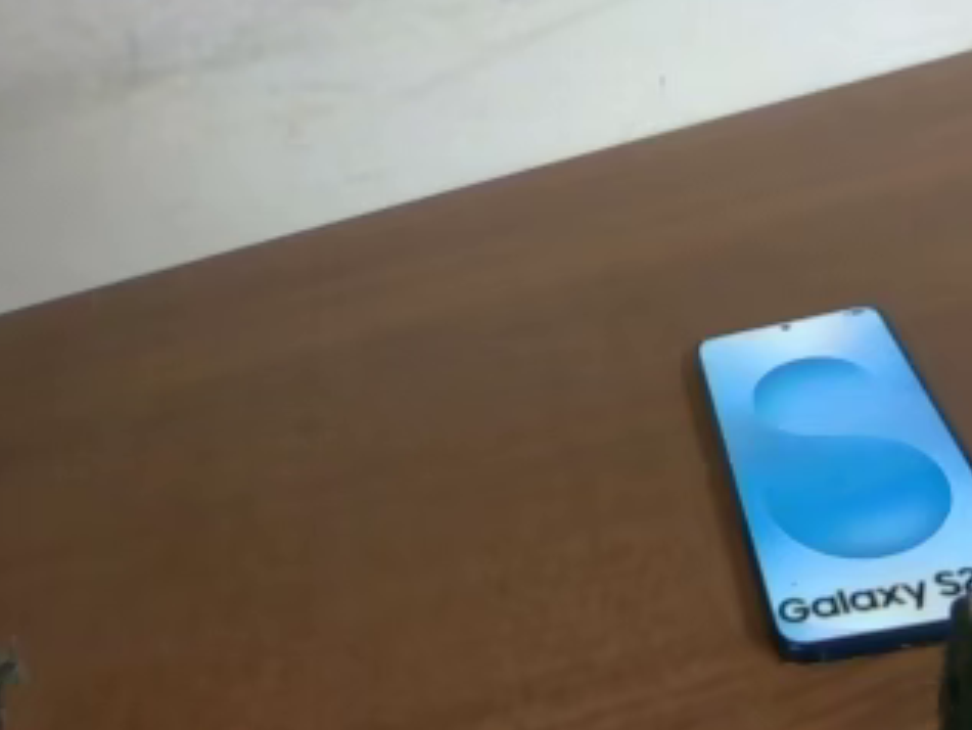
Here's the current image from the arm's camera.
- object width the phone located at (884, 538) (cm): 7.4
